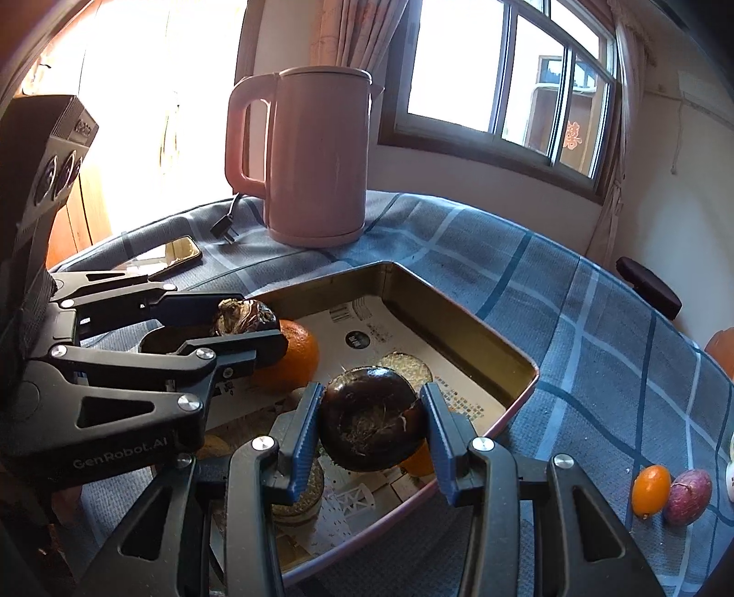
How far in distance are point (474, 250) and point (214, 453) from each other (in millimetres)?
325

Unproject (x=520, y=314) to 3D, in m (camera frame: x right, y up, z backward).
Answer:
(0.150, 0.002, -0.254)

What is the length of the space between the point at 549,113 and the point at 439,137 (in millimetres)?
888

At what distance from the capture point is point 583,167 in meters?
1.394

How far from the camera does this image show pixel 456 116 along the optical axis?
40.03 inches

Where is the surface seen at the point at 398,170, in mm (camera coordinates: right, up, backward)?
(114, 589, -1028)

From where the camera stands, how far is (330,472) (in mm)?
131

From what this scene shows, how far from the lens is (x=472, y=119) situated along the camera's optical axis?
104.0 cm

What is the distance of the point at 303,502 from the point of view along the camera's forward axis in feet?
0.307

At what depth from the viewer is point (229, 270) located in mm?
265

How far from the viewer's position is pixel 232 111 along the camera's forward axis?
0.243 meters

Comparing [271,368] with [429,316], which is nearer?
[271,368]

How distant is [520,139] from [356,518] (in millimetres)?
1720

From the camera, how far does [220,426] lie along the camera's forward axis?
0.141 meters

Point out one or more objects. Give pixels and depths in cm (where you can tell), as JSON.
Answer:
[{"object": "blue plaid cloth", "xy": [596, 345], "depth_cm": 22.2}, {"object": "small orange fruit", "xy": [650, 489]}, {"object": "dark round fruit", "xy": [370, 424], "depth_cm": 9.7}, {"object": "purple fruit", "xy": [688, 495]}]

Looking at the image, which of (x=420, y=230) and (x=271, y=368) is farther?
(x=420, y=230)

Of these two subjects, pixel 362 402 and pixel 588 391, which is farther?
pixel 588 391

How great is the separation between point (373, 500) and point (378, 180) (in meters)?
1.111
